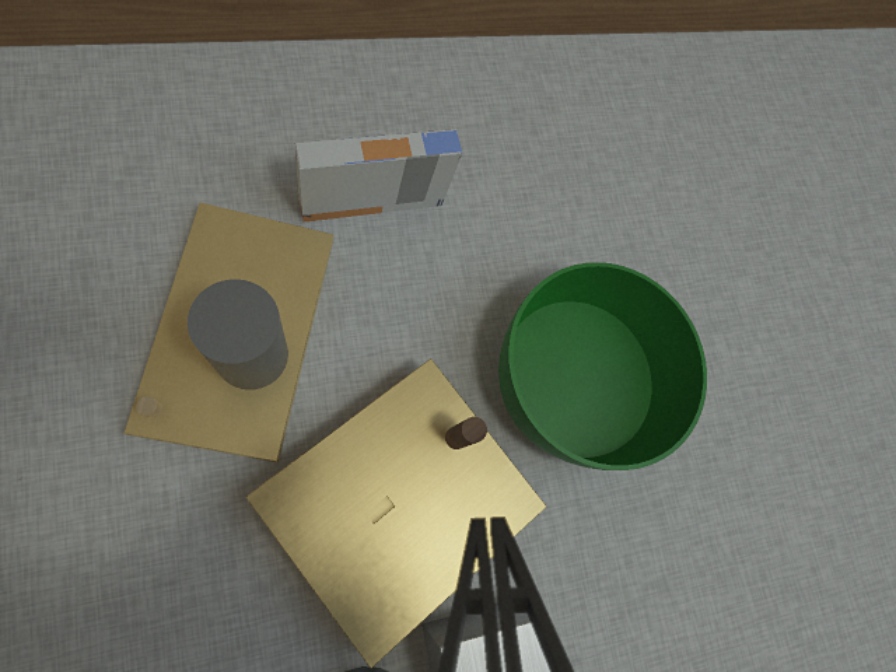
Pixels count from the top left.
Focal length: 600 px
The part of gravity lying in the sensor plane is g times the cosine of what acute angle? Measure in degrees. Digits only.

71

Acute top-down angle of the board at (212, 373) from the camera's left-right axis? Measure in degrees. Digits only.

80

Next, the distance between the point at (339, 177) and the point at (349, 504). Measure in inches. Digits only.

7

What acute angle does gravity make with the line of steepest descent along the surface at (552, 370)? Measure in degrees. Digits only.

90

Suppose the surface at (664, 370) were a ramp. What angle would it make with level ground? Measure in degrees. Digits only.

77

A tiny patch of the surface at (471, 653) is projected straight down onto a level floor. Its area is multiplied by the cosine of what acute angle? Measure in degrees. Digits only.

0

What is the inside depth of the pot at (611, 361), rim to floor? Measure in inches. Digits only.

2

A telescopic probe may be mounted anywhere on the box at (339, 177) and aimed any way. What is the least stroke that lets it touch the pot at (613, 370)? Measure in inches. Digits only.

3

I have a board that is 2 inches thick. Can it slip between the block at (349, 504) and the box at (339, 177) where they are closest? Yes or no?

yes

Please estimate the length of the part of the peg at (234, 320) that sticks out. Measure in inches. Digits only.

3

